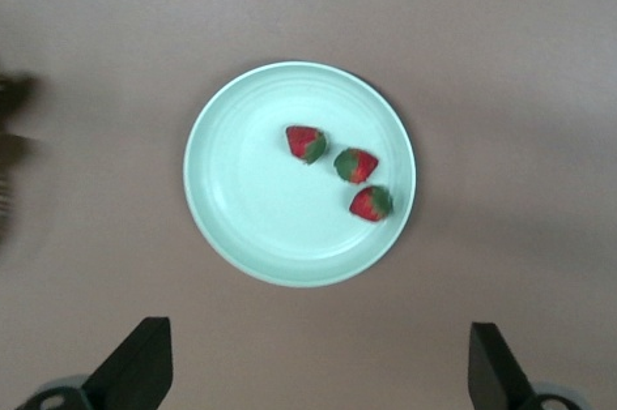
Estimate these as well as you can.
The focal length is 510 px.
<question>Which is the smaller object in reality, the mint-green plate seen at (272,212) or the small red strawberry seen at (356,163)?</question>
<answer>small red strawberry</answer>
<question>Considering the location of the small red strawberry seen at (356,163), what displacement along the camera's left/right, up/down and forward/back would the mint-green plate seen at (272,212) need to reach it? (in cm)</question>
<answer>right: 7.6, up: 4.4, back: 3.7</answer>
